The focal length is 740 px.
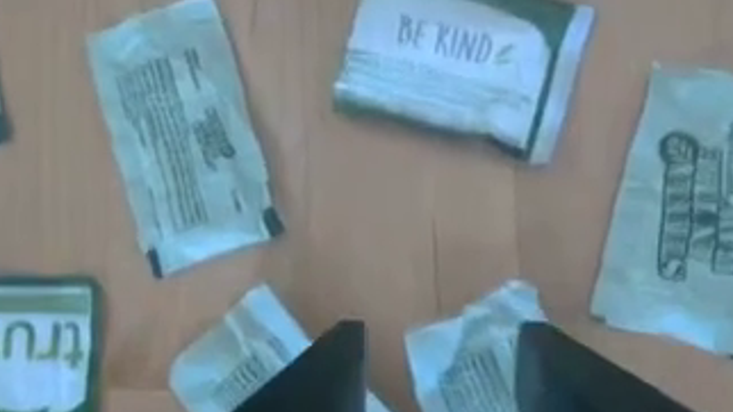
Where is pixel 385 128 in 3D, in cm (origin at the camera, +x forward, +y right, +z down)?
(17.1, 0.4, -1.8)

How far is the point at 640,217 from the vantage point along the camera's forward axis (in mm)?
162

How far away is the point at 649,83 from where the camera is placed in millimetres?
168

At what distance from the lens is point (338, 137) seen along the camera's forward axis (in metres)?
0.172

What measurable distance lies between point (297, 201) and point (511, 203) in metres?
0.048

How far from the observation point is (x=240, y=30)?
0.178 m

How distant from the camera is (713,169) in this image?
0.535 ft

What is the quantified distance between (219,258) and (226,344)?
0.020 meters

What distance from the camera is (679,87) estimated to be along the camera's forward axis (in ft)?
0.548

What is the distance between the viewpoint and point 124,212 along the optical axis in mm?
173

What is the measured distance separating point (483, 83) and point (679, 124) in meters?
0.044

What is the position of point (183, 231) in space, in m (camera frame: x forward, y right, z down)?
(0.170, -0.042, 0.006)

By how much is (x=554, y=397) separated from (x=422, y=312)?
7.9 centimetres

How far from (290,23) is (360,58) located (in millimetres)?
20

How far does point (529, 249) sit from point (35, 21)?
13.1 centimetres

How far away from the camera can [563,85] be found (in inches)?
6.64

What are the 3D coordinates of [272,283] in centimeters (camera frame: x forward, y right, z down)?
(16.8, -2.1, 1.8)

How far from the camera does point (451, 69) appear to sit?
6.68 inches
